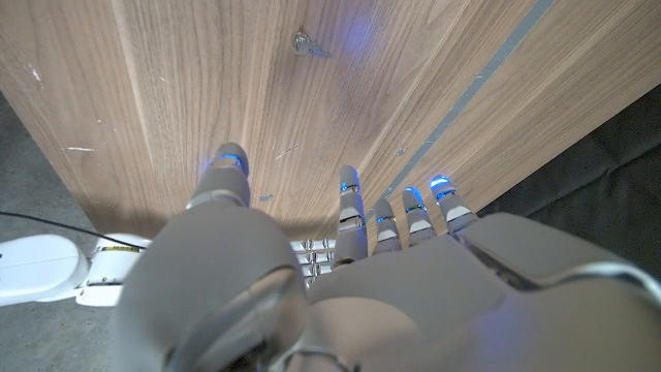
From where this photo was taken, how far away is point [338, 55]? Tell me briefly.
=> Depth: 23.1 centimeters.
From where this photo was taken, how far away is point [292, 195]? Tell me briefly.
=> Looks like 39.2 centimeters.
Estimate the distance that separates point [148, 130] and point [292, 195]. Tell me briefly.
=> Best guess: 20.5 centimeters.
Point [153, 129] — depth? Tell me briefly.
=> About 26.5 centimeters.
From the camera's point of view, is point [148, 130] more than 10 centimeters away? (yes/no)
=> yes
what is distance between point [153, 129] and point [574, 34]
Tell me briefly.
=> The distance is about 48.0 centimeters.
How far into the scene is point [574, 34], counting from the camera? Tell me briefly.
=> Somewhere near 24.9 centimeters.
